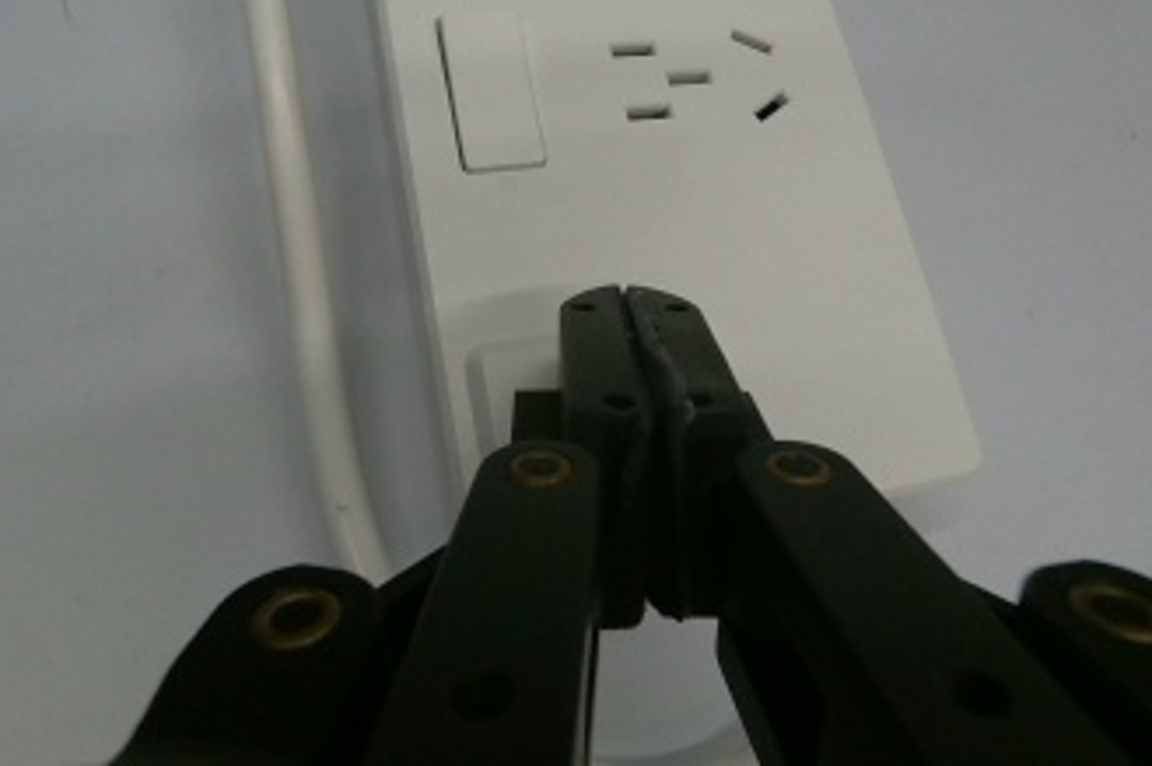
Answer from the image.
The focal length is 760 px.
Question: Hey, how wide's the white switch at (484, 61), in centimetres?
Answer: 1.3 cm

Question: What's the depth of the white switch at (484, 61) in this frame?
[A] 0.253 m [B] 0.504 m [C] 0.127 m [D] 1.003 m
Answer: [C]

